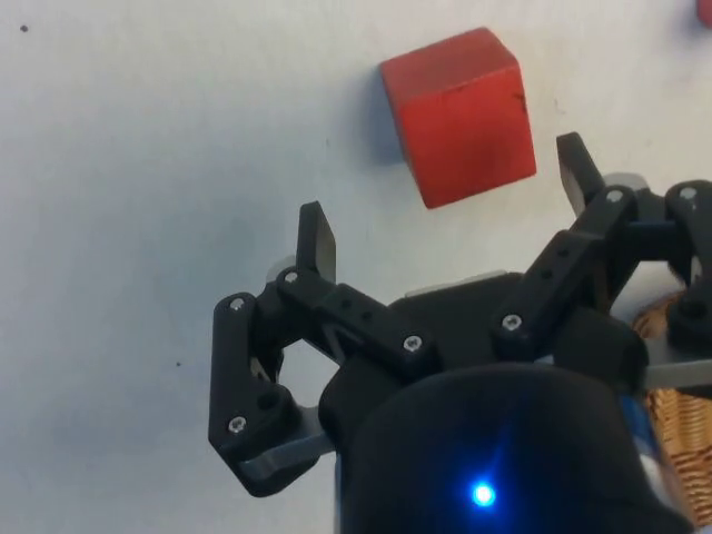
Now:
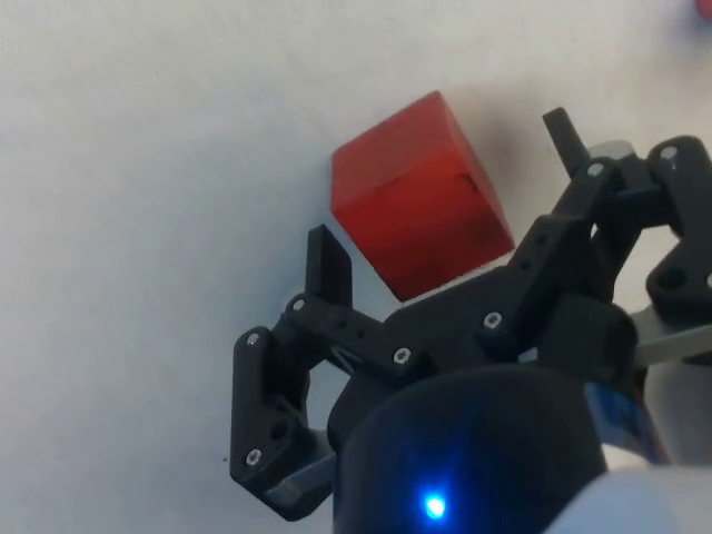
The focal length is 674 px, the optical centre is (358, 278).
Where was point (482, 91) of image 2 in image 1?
[519, 37]
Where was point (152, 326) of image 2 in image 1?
[153, 209]
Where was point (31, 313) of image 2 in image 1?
[29, 173]
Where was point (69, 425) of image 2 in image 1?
[29, 304]
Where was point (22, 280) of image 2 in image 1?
[31, 136]
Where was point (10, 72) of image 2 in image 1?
out of view
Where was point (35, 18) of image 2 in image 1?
out of view
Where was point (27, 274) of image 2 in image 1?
[38, 129]
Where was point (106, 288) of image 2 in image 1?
[117, 160]
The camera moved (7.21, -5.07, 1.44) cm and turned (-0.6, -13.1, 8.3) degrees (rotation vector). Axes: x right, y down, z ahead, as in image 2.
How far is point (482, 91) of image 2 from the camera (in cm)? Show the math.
In image 1: (519, 37)
Lens distortion: small
With the camera's turn undone = (519, 37) rotated by (0.6, 13.1, -8.3) degrees = (653, -25)
Parallax in x = 653 - 482 = 171 px
Pixels from centre = 653 - 358 = 295 px
Depth = (focal length * move right - pixels from centre * move ahead) / parallax = (674 * 7.21 - 295 * 1.44) / 171 = (4859.54 - 424.8) / 171 = 4434.74 / 171 = 25.9 cm
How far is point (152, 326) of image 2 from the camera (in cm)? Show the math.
In image 1: (153, 209)
Lens distortion: small
With the camera's turn undone = (153, 209) rotated by (0.6, 13.1, -8.3) degrees = (305, 223)
Parallax in x = 305 - 152 = 153 px
Pixels from centre = 305 - 358 = -53 px
Depth = (focal length * move right - pixels from centre * move ahead) / parallax = (674 * 7.21 - (-53) * 1.44) / 153 = (4859.54 - (-76.32)) / 153 = 4935.86 / 153 = 32.3 cm
